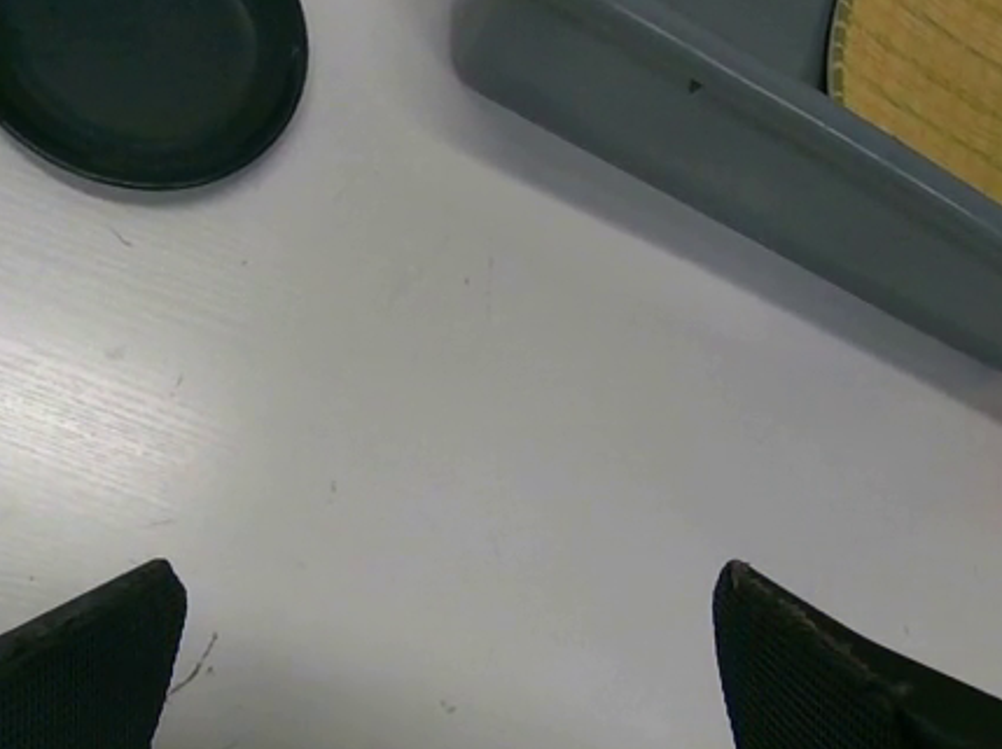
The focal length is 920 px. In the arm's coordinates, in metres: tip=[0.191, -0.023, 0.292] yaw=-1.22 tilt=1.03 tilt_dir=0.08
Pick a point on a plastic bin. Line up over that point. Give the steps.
Plastic bin: at (657, 31)
Spot straight below the gripper: (212, 556)
Gap right in the picture ≈ 0.136 m
Gap up in the picture ≈ 0.197 m
Picture right, in the arm's axes = (cos(yaw), sin(yaw)) = (cos(-1.22), sin(-1.22)) = (0.344, -0.939)
Picture up, in the arm's axes = (-sin(yaw), cos(yaw)) = (0.939, 0.344)
Move = gap right × picture right + gap up × picture up = 0.136 × (0.344, -0.939) + 0.197 × (0.939, 0.344) = (0.232, -0.060) m
New position = tip + move = (0.191, -0.023) + (0.232, -0.060) = (0.423, -0.083) m
Distance to move = √(0.232² + (-0.060)²) = 0.240 m
Lined up before the move (within 0.02 m)? 0.240 ≥ 0.02, so no
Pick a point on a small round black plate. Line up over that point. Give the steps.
Small round black plate: at (129, 36)
Spot straight below the gripper: (212, 556)
Gap right in the picture ≈ -0.045 m
Gap up in the picture ≈ 0.226 m
Picture right, in the arm's axes = (cos(yaw), sin(yaw)) = (cos(-1.22), sin(-1.22)) = (0.344, -0.939)
Picture up, in the arm's axes = (-sin(yaw), cos(yaw)) = (0.939, 0.344)
Move = gap right × picture right + gap up × picture up = -0.045 × (0.344, -0.939) + 0.226 × (0.939, 0.344) = (0.197, 0.120) m
New position = tip + move = (0.191, -0.023) + (0.197, 0.120) = (0.388, 0.097) m
Distance to move = √(0.197² + 0.120²) = 0.231 m
Lined up before the move (within 0.02 m)? 0.231 ≥ 0.02, so no
